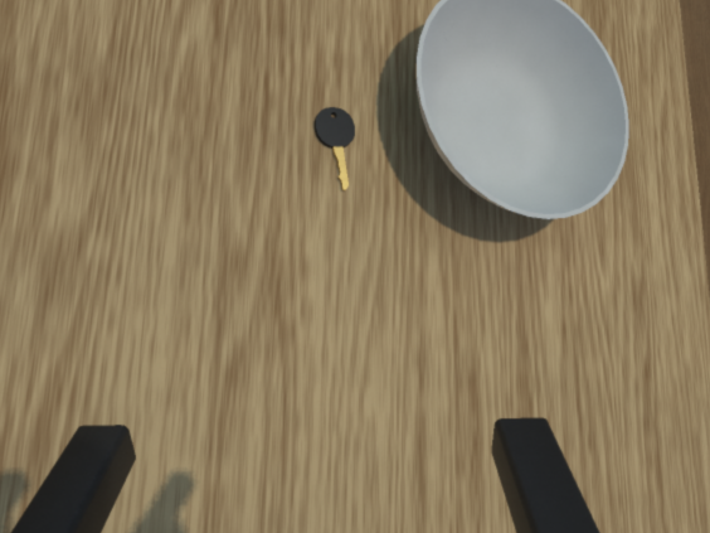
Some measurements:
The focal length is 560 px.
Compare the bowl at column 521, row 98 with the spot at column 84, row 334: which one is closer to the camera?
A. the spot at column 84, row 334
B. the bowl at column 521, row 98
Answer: A
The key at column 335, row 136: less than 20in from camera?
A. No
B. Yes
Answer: B
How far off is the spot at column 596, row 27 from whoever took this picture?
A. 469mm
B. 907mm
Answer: A
